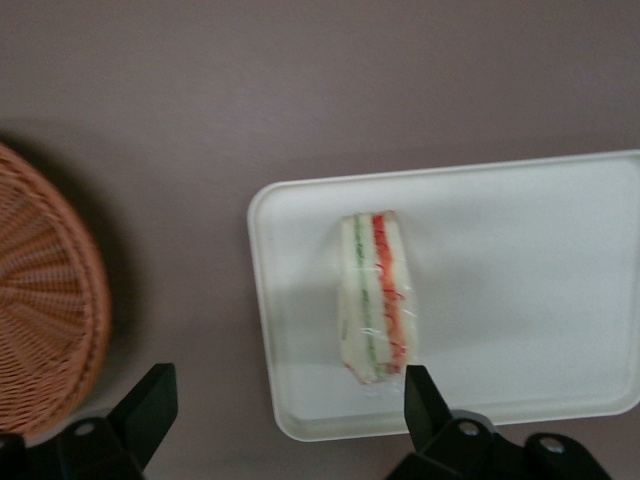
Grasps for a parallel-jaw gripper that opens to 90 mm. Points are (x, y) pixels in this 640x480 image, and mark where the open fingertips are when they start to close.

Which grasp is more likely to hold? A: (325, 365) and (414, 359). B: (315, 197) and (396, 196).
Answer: A

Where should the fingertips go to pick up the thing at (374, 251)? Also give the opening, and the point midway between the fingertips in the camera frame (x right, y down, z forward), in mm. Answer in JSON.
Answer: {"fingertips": [[331, 335], [432, 337]], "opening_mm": 80, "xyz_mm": [47, 72, 305]}

